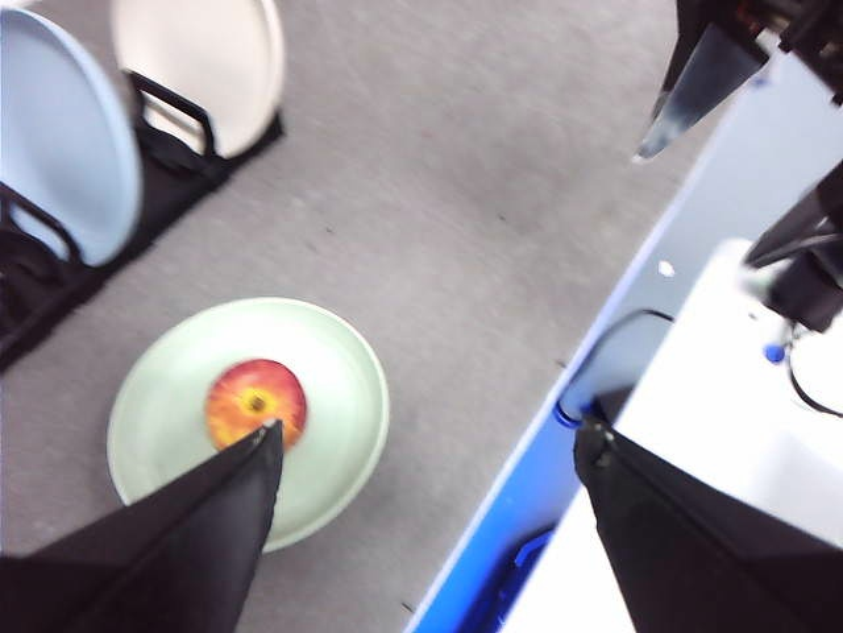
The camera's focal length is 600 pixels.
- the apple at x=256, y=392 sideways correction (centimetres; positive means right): -12.8
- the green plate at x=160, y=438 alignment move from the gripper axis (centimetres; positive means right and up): [-20.7, -17.5]
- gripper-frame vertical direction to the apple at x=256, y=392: down
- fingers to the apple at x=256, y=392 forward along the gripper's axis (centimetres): 27.6
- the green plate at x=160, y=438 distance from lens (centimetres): 45.8
